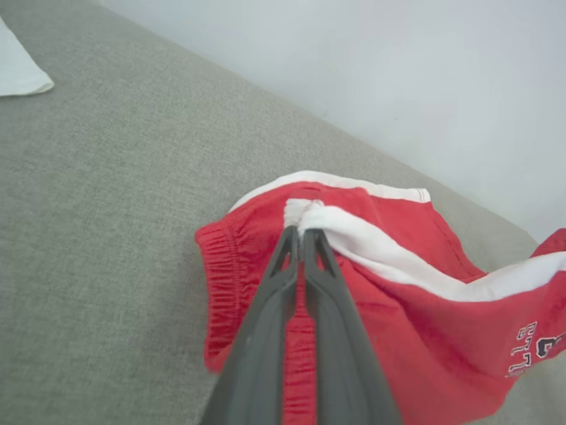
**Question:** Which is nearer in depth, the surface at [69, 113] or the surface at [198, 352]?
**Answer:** the surface at [198, 352]

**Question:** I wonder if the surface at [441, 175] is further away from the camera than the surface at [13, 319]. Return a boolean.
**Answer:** true

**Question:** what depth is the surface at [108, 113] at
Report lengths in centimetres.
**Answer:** approx. 18.8cm

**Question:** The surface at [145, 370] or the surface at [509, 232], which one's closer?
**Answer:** the surface at [145, 370]

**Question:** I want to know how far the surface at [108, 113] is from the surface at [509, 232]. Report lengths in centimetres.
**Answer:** approx. 59.8cm

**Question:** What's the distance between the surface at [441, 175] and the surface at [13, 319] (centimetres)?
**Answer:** approx. 68.3cm

